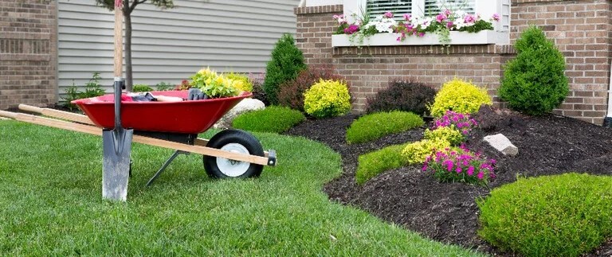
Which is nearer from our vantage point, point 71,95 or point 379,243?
point 379,243

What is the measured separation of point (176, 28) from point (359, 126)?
8.12 m

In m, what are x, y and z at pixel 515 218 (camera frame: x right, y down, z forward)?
(1.20, 0.51, 4.62)

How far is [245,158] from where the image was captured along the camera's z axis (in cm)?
646

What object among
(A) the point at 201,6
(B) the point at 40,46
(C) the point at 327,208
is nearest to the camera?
(C) the point at 327,208

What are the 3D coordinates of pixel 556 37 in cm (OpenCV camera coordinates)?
(326, -118, 1055)

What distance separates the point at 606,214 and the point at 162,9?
12.6 meters

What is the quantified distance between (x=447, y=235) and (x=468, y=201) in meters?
0.46

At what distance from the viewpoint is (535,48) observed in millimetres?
9859

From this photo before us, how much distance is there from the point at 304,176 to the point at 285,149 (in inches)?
58.2

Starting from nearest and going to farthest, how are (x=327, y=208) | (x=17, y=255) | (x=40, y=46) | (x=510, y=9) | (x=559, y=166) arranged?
(x=17, y=255) → (x=327, y=208) → (x=559, y=166) → (x=510, y=9) → (x=40, y=46)

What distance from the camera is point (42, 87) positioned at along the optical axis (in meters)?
13.5

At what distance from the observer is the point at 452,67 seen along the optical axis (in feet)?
36.1

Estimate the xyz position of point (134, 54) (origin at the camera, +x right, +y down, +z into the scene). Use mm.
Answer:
(-3300, -1424, 15570)

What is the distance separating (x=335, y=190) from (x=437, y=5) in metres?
5.27

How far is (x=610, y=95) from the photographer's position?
34.2 ft

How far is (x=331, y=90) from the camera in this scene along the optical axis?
1082 centimetres

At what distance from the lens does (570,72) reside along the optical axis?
34.4 feet

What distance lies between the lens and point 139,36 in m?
15.7

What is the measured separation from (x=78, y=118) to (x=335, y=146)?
11.0 feet

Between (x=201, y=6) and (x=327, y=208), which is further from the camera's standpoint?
(x=201, y=6)

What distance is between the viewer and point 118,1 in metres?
6.12

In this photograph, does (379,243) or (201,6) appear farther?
(201,6)
